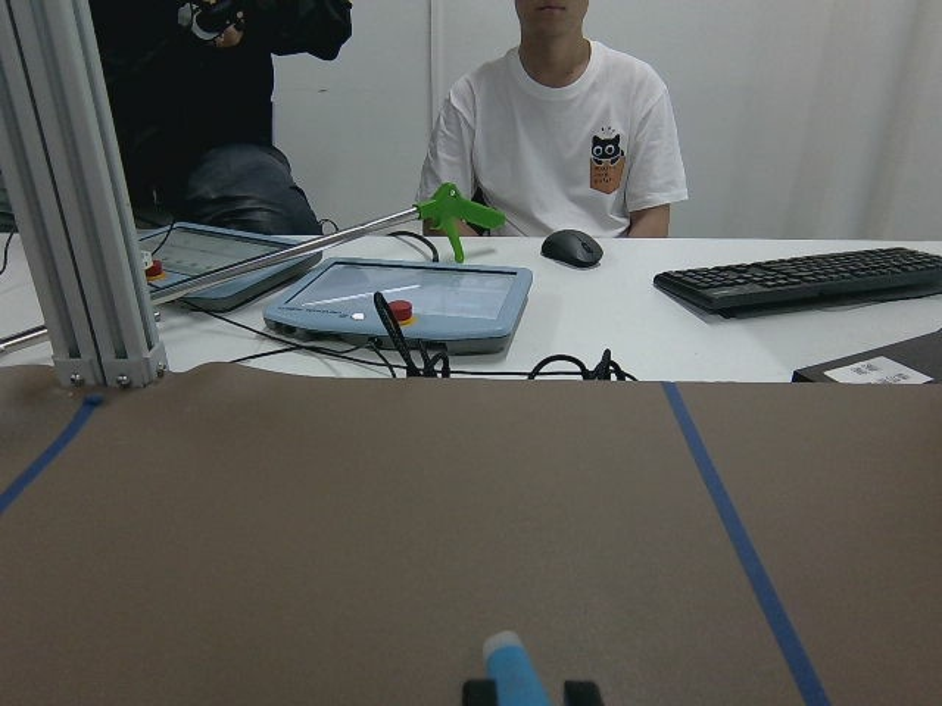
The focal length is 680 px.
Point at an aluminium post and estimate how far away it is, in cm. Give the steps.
Position in the image: (72, 191)
Opposite edges: (13, 206), (125, 181)
Apparent span = √((125 − 13)² + (206 − 181)²) = 115 px
Actual span ≈ 6.8 cm
Depth = focal length × actual span / apparent span = 680 × 6.8 / 115 = 40.2 cm
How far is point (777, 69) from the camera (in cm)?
220.2
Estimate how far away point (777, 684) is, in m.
0.28
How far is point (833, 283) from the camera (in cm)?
89.9
